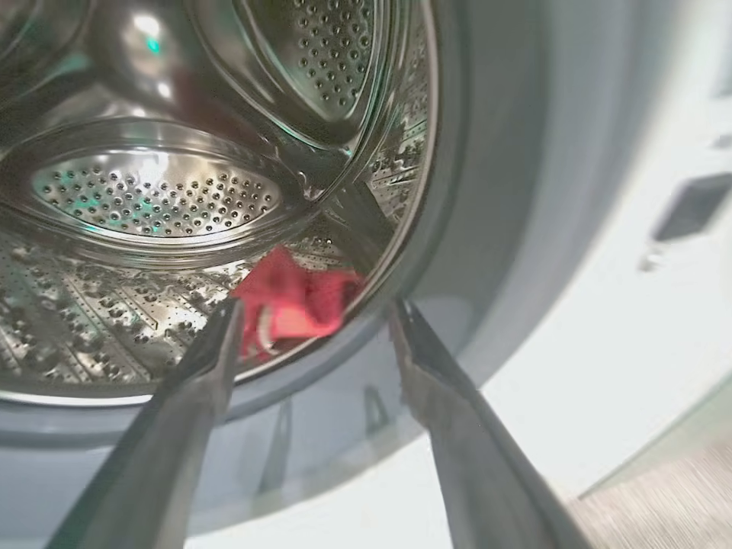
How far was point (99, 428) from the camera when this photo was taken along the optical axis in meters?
0.23

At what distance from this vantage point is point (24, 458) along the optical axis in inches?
7.56

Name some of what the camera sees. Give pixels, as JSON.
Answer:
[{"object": "clothes", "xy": [291, 301]}, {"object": "steel drum", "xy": [154, 197]}]

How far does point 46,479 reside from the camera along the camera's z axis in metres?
0.19

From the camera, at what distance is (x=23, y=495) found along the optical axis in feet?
0.58

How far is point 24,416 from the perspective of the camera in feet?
0.69
